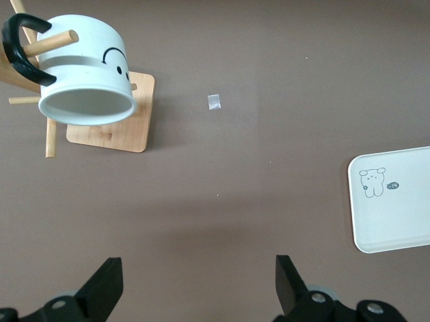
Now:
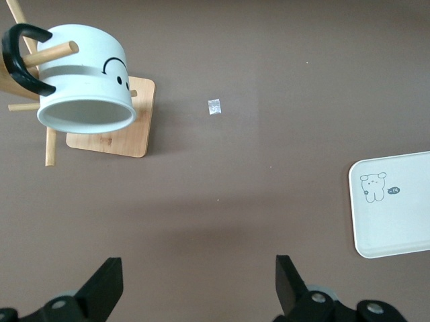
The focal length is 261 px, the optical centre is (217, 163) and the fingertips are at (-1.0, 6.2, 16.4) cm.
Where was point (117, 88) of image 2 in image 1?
[117, 78]
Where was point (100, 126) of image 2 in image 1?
[100, 117]
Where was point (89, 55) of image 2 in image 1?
[89, 44]
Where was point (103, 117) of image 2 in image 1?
[103, 108]
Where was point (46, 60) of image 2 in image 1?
[46, 49]
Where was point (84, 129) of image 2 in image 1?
[85, 121]
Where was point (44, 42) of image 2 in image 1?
[43, 33]
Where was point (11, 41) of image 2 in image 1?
[11, 31]
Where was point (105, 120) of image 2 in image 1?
[106, 111]
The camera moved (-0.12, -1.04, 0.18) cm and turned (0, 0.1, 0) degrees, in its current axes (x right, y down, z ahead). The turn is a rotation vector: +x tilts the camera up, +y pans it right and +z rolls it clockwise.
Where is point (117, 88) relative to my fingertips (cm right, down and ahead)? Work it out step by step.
Match in image 1: (117, 78)
Lens distortion: small
Corrected for the turn = (117, 78) rotated by (0, -0.1, 0) degrees = (116, 78)
Shift in y = 78 - 88 = -10 px
Pixels from centre = 78 - 163 = -85 px
Depth = (focal length * move down - pixels from centre * move ahead) / shift = (261 * (-1.04) - (-85) * 0.18) / (-10) = (-271.44 - (-15.3)) / (-10) = -256.14 / (-10) = 25.6 cm
Right of the camera = (x - centre x) * depth / focal length = (117 - 217) * 25.6 / 261 = -9.8 cm
Down from the camera = (y - centre y) * depth / focal length = (88 - 163) * 25.6 / 261 = -7.4 cm
Offset = (right, down, depth) - fingertips = (-9.8, -7.4, 25.6) - (-1.0, 6.2, 16.4) = (-8.8, -13.6, 9.2) cm
Would closing now pinch that exact spot? no
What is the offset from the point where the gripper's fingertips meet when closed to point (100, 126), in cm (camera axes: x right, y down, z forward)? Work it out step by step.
Match in image 1: (100, 117)
Lens distortion: small
Corrected for the turn = (100, 117) rotated by (0, -0.1, 0) degrees = (99, 117)
Shift in y = 117 - 126 = -9 px, too small to triangulate
Estimated depth ~ 32.5 cm
Right of the camera = (x - centre x) * depth / focal length = (100 - 217) * 32.5 / 261 = -14.6 cm
Down from the camera = (y - centre y) * depth / focal length = (126 - 163) * 32.5 / 261 = -4.6 cm
Offset = (right, down, depth) - fingertips = (-14.6, -4.6, 32.5) - (-1.0, 6.2, 16.4) = (-13.6, -10.8, 16.1) cm
Would closing now pinch that exact spot? no
